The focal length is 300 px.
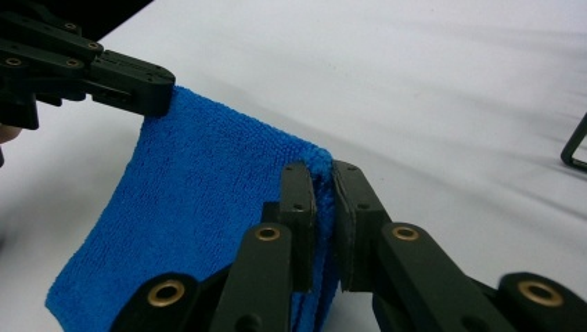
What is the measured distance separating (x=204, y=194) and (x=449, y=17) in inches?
9.15

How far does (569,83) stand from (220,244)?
217 millimetres

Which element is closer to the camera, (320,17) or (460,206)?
(460,206)

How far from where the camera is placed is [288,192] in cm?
8.4

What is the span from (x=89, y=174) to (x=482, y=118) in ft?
0.996

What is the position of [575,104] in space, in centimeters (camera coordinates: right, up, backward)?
(15.7, 3.4, -16.6)

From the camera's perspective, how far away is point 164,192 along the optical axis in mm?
172

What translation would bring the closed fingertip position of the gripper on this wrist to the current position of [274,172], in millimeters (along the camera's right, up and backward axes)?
(-17, 4, -18)

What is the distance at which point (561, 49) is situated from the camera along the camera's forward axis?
0.190 meters

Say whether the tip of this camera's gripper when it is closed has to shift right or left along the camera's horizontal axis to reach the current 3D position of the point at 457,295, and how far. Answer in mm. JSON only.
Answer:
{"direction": "right", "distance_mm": 19}

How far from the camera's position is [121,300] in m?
0.156

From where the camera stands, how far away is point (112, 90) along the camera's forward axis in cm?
16.1

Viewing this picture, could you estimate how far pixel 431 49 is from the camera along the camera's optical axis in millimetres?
224

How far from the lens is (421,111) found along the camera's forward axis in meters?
0.194

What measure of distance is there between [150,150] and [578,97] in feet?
0.811

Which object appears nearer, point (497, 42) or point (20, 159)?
point (497, 42)

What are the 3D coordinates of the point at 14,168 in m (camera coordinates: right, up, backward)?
(-0.282, -0.002, -0.302)

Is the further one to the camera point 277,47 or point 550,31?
point 277,47

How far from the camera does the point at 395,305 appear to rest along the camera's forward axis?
2.53 inches

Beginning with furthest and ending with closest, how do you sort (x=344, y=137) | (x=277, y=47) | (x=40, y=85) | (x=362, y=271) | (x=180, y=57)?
(x=180, y=57) > (x=277, y=47) > (x=344, y=137) > (x=40, y=85) > (x=362, y=271)

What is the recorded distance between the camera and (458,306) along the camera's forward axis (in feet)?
0.158

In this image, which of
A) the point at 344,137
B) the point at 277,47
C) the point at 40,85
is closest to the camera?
the point at 40,85

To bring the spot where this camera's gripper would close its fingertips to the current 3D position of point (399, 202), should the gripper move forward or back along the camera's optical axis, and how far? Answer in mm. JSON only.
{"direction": "forward", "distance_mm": 51}

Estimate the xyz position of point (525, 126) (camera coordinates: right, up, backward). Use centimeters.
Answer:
(13.0, 2.2, -16.7)

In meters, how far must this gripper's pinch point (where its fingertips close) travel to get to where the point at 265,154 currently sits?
0.033

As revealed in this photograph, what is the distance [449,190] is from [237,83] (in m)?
0.196

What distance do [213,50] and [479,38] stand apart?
245 mm
